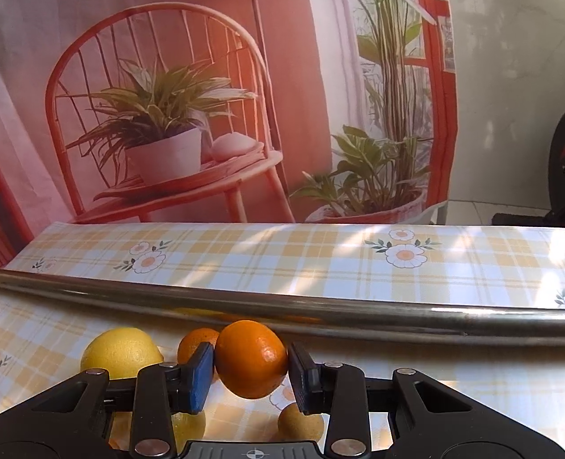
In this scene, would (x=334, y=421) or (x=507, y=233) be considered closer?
(x=334, y=421)

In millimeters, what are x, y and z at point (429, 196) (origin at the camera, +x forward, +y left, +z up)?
(840, -398, 98)

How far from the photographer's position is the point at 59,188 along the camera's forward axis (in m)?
0.523

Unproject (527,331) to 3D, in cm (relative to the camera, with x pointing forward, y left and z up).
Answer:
(17.2, -16.8, -6.1)

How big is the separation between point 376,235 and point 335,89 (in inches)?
16.47

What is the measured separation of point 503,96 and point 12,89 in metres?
1.392

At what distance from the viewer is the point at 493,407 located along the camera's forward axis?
0.506 feet

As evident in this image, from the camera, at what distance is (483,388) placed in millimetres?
167

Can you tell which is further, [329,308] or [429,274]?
[429,274]

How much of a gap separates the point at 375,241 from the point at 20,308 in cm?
41.8

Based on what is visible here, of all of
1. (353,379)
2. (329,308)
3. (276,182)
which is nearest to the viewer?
(353,379)

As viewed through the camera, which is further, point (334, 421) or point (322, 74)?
point (322, 74)

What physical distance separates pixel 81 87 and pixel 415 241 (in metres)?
0.549

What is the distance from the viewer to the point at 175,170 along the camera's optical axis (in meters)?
0.585

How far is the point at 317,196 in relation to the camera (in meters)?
0.744

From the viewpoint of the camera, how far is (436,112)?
71.5 cm

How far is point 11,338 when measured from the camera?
264 millimetres

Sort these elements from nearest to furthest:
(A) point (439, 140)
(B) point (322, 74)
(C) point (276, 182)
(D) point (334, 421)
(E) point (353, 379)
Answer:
(D) point (334, 421)
(E) point (353, 379)
(B) point (322, 74)
(C) point (276, 182)
(A) point (439, 140)

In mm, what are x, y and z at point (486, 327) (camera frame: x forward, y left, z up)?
(182, -135, -58)

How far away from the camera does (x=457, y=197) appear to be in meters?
1.203

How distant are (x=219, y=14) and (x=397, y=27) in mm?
371

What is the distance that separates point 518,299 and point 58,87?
677 millimetres

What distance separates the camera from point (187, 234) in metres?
0.387
